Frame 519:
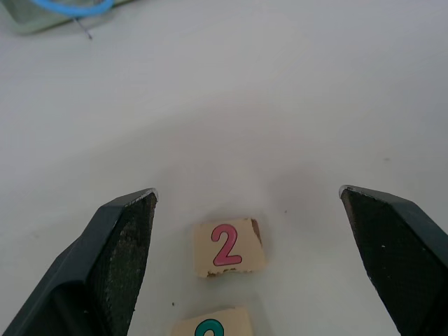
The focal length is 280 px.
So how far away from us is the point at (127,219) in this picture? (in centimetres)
approximately 7.3 cm
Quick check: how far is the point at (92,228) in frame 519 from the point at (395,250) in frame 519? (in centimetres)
approximately 7.6 cm
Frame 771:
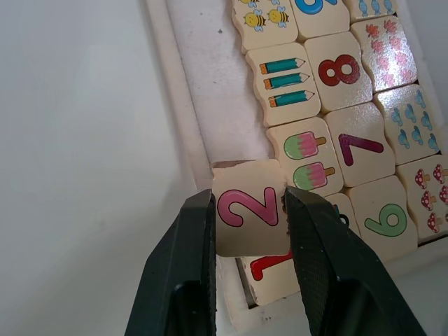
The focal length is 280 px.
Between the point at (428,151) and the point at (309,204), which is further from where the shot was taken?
the point at (428,151)
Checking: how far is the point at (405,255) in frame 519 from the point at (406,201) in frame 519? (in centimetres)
approximately 1.6 cm
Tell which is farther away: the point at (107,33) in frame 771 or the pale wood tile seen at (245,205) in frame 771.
the point at (107,33) in frame 771
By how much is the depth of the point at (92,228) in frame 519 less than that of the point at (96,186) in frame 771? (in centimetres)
4.9 cm
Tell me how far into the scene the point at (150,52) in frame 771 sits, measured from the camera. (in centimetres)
approximately 12.2 cm
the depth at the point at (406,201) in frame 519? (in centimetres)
approximately 7.5 cm
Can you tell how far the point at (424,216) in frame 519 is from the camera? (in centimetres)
approximately 6.9 cm
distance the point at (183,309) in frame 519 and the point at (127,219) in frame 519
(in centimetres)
approximately 7.3 cm
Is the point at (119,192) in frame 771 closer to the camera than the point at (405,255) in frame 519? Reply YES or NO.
NO
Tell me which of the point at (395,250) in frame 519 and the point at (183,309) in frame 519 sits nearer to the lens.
the point at (395,250) in frame 519
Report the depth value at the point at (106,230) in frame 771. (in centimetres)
approximately 11.3 cm
